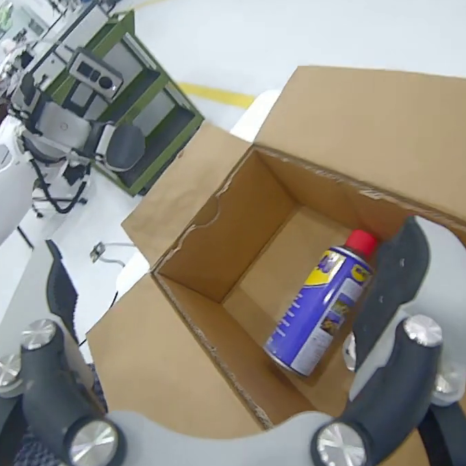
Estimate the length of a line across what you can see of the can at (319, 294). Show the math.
Actual size ≈ 6.0 cm
Endpoints: (304, 285), (346, 312)
Size in pixels = √((346 − 304)² + (312 − 285)²) = 50 px
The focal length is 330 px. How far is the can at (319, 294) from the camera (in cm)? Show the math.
Depth = focal length × actual size ÷ size in pixels = 330 × 6.0 ÷ 50 = 39.6 cm
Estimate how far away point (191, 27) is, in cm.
305.2
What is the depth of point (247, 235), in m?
0.51
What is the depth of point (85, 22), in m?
1.64
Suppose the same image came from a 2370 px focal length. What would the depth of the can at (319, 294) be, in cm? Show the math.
Depth = focal length × actual size ÷ size in pixels = 2370 × 6.0 ÷ 50 = 284.4 cm
